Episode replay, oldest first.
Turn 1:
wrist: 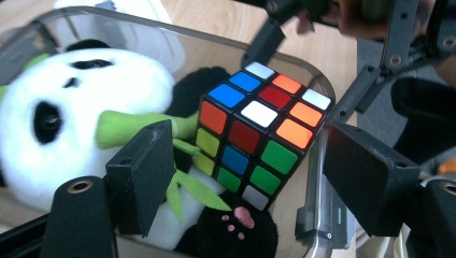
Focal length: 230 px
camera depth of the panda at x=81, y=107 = 0.14 m
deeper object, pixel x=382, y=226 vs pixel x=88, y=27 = Pixel x=88, y=27
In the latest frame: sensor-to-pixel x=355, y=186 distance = 0.08 m
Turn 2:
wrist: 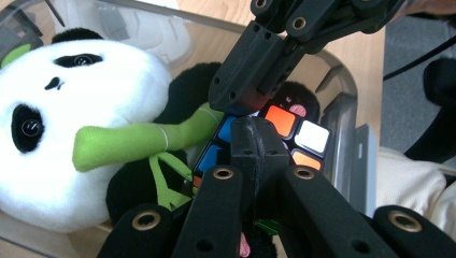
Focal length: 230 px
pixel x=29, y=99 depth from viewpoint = 0.13 m
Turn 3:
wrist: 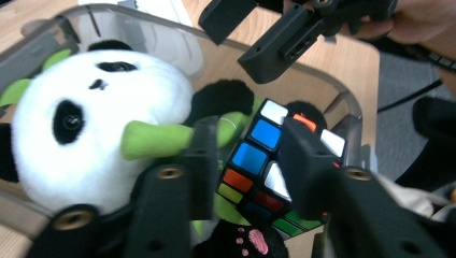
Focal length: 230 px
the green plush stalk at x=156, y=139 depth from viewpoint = 0.11 m
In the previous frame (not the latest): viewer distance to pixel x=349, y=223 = 0.05 m
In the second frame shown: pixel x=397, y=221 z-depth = 0.06 m
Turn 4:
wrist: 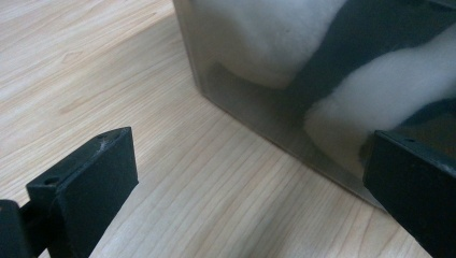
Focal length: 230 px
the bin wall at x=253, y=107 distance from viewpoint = 0.16 m
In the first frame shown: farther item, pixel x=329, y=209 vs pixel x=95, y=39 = Pixel x=95, y=39
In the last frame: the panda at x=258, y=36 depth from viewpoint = 0.10 m
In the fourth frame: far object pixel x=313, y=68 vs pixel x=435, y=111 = Pixel x=313, y=68
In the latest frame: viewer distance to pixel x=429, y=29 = 0.08 m
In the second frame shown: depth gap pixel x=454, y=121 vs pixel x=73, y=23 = 0.16 m
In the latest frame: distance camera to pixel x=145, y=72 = 0.21 m
